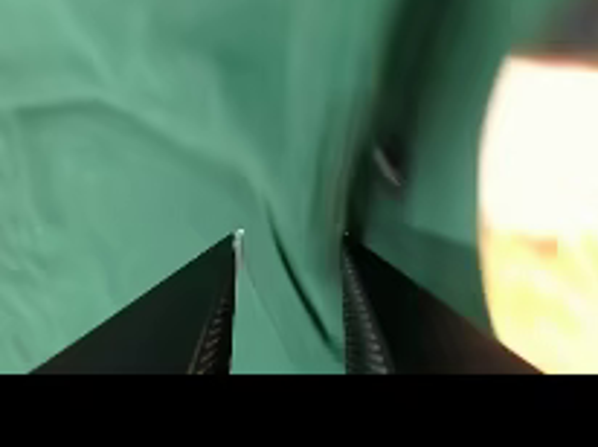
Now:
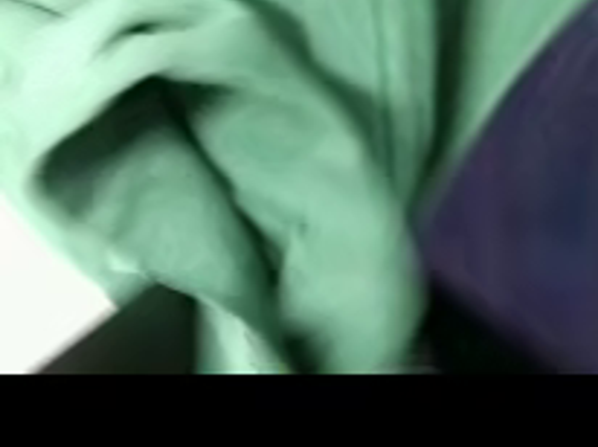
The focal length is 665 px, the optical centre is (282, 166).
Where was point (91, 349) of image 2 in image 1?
on the gripper
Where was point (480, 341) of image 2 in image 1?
on the gripper
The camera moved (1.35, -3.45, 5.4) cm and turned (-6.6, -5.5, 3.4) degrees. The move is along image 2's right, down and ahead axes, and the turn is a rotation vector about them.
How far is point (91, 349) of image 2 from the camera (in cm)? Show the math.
Same point in image 1: it moves with the camera, so can't triangulate
Depth ≈ 10.7 cm
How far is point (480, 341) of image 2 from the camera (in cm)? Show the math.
Same point in image 1: it moves with the camera, so can't triangulate
Depth ≈ 11.0 cm
